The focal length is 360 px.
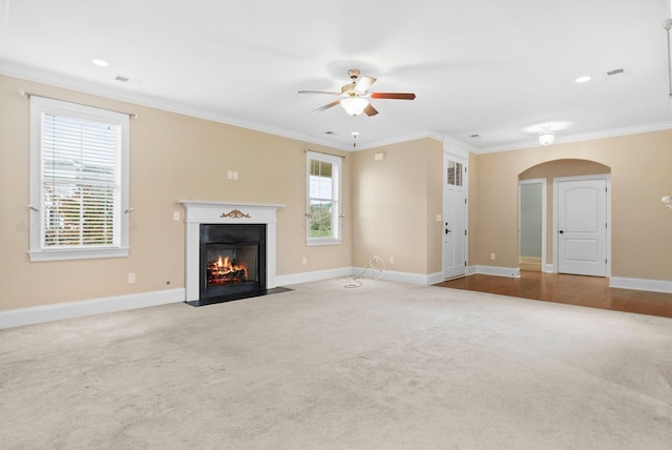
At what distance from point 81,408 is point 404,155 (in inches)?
232

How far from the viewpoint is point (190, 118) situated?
518 cm

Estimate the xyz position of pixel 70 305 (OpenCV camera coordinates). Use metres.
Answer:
(-3.05, 0.93, 4.16)

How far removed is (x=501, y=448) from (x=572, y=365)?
147 centimetres

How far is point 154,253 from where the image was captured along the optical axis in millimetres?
4840

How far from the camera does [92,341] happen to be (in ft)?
11.1

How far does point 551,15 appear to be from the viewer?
2828 mm

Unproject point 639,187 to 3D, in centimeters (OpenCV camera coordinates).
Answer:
(502, -62, 597)

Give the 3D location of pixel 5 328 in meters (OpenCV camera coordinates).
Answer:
(-3.43, 1.07, 3.75)

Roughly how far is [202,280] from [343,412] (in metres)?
3.73

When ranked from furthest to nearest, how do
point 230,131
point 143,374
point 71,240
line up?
point 230,131, point 71,240, point 143,374

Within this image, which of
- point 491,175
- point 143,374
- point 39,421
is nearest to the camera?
point 39,421

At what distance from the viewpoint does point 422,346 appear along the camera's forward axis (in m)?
3.29

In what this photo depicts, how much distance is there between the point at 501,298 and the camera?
536 cm

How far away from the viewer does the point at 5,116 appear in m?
3.80

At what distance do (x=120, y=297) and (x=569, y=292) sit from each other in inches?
259

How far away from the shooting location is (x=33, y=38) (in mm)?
3238

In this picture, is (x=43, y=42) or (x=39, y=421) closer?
(x=39, y=421)

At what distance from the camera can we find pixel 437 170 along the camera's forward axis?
22.0 ft

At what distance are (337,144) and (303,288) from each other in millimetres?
2997

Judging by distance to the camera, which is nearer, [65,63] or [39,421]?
[39,421]

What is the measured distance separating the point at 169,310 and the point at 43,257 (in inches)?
57.3

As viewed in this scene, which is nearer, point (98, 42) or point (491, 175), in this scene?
point (98, 42)
